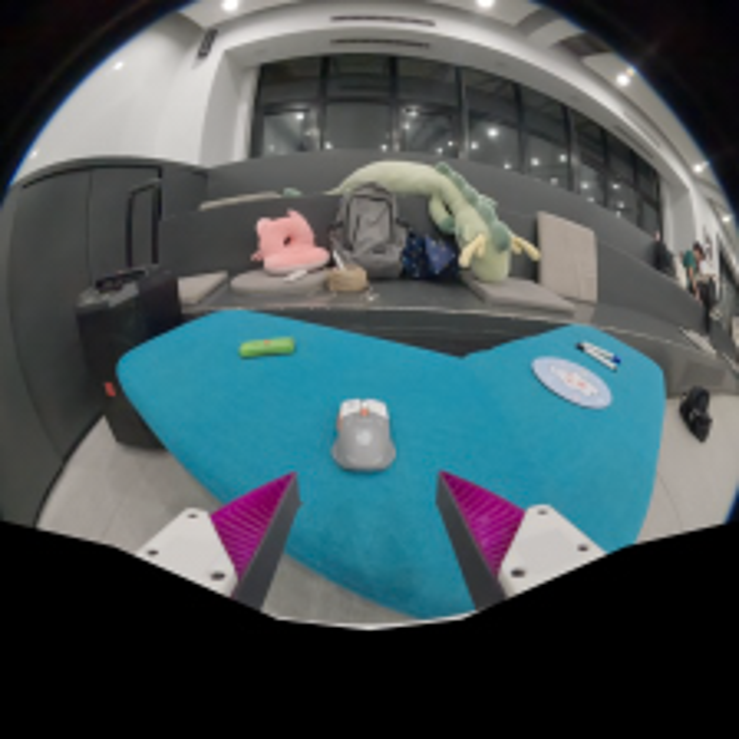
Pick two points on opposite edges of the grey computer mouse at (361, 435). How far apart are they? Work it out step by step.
Actual size ≈ 5.9 cm
Edges: (338, 435), (390, 435)
Size in the image = 390 - 338 = 52 px
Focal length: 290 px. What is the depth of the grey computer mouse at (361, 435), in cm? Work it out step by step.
Depth = focal length * actual size / size in the image = 290 * 5.9 / 52 = 32.9 cm
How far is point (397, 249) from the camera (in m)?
1.167
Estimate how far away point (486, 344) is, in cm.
91.5
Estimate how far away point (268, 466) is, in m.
0.303
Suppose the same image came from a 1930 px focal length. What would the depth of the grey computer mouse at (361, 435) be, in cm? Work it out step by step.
Depth = focal length * actual size / size in the image = 1930 * 5.9 / 52 = 219.0 cm
